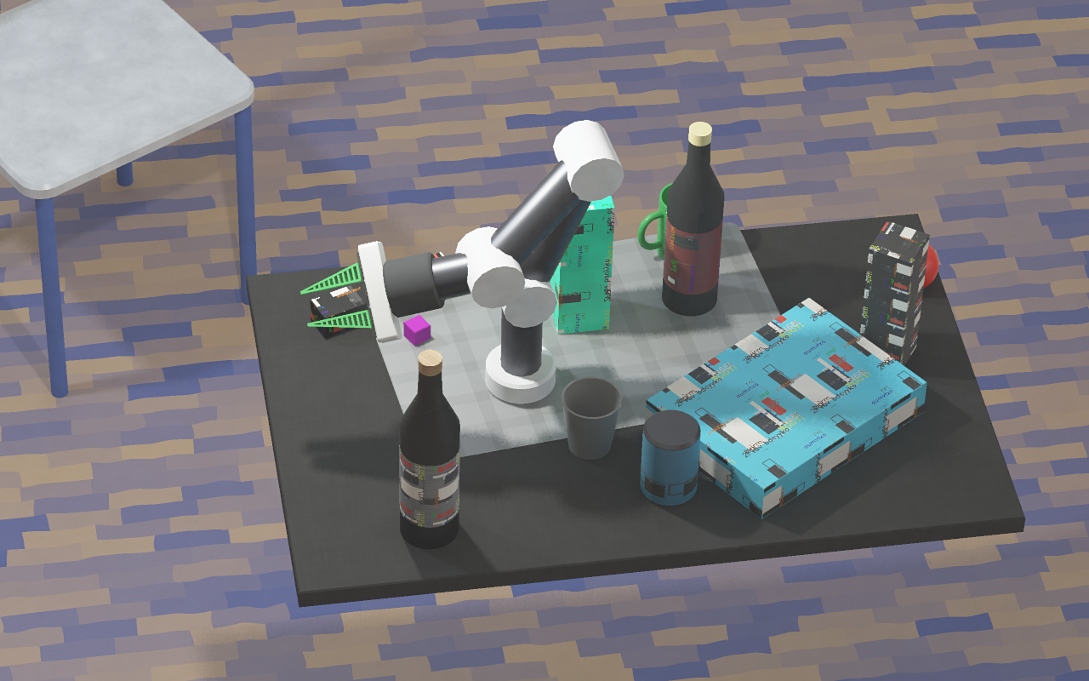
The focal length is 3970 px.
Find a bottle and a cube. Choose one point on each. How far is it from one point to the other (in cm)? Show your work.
Bottle: at (430, 461), depth: about 497.4 cm
Cube: at (417, 330), depth: about 534.0 cm
Gap in the image plane: about 16.7 cm
Depth gap = 534.0 - 497.4 = 36.6 cm
Total distance = sqrt(gap in the image plane^2 + depth gap^2) = sqrt(16.7^2 + 36.6^2) = 40.2 cm
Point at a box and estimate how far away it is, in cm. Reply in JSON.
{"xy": [791, 405], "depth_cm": 521.0}
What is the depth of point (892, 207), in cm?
692.8
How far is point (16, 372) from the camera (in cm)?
657.2
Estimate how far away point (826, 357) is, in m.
5.280
